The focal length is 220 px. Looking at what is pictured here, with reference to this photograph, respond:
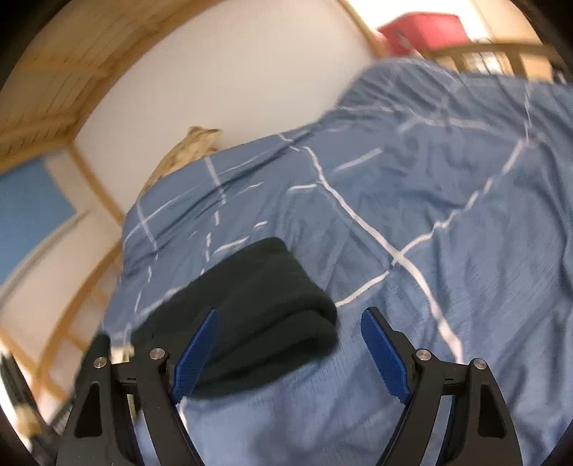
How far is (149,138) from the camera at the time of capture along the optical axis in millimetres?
950

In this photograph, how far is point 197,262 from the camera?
0.446 metres

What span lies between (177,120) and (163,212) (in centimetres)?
59.7

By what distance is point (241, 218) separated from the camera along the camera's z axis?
46.4 cm

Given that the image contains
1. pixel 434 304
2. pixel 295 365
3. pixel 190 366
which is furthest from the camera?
pixel 295 365

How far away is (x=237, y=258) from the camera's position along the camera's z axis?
0.919 ft

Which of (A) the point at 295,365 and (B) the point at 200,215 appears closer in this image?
(A) the point at 295,365

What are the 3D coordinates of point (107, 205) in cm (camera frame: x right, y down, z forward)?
(-118.5, -26.4, 106.4)

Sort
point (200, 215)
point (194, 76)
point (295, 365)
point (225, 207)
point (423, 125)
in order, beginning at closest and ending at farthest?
point (295, 365) → point (423, 125) → point (225, 207) → point (200, 215) → point (194, 76)

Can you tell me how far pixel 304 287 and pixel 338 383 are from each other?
88 mm

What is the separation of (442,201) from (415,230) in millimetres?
58

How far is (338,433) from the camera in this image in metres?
0.107

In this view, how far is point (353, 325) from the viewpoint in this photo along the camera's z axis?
180mm

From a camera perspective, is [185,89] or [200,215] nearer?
[200,215]

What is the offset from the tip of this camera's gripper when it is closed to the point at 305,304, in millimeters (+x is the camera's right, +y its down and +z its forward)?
(12, 12, 51)

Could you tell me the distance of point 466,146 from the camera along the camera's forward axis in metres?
0.234

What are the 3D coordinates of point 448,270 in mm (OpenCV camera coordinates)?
(136, 21, 151)

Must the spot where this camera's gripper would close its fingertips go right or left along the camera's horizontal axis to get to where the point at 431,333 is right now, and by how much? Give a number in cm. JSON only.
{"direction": "right", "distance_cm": 10.2}

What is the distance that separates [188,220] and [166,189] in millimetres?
163

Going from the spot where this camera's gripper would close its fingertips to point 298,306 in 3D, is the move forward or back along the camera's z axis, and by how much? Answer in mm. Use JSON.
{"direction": "forward", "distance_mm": 51}

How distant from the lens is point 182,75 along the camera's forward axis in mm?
804

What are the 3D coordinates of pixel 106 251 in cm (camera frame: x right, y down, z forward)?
(-111.0, 2.8, 100.0)

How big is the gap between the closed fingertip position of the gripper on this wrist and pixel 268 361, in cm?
8.1

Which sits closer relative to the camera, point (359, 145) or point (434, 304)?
point (434, 304)

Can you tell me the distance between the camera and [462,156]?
230 millimetres

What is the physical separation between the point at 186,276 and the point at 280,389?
1.148 ft

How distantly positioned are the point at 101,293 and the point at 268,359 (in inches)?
43.44
